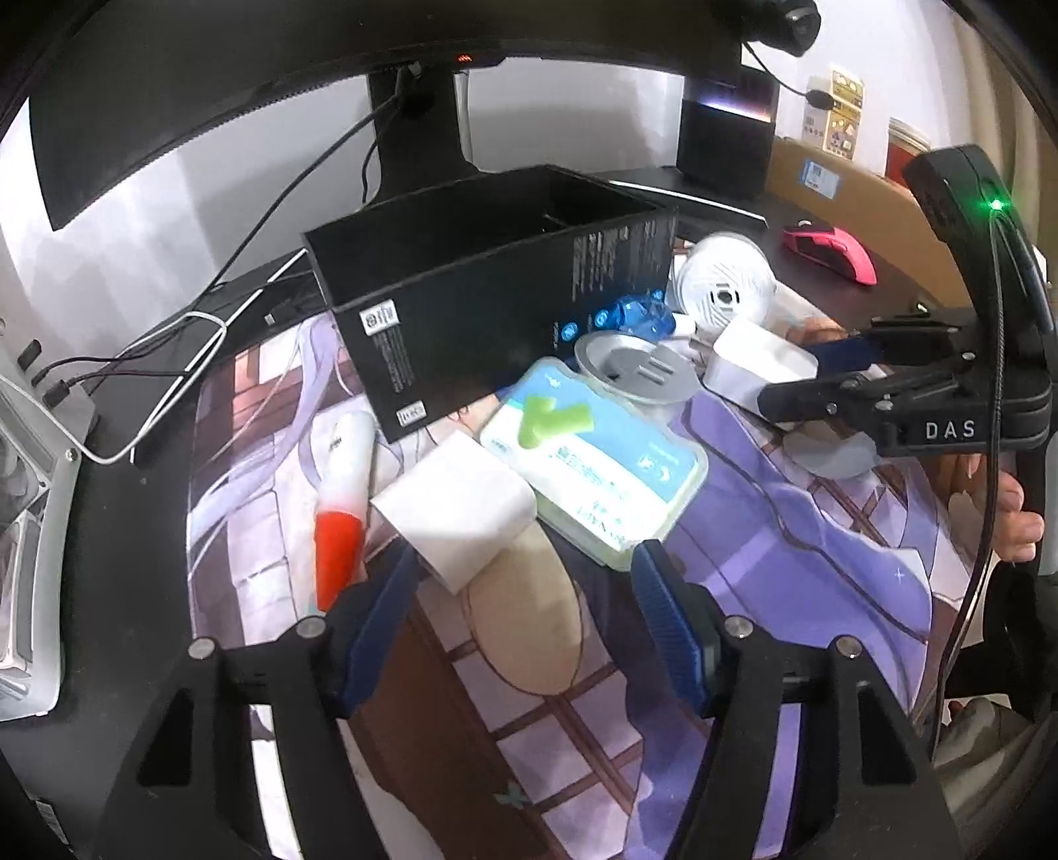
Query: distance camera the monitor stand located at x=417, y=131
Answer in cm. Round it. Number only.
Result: 31
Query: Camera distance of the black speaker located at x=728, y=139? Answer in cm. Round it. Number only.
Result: 37
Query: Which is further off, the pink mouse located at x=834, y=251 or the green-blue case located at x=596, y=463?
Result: pink mouse
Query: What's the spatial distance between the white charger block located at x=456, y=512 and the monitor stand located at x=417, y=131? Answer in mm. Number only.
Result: 392
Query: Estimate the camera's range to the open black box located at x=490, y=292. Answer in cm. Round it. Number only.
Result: 15
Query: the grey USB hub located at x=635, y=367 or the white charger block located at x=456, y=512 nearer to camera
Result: white charger block
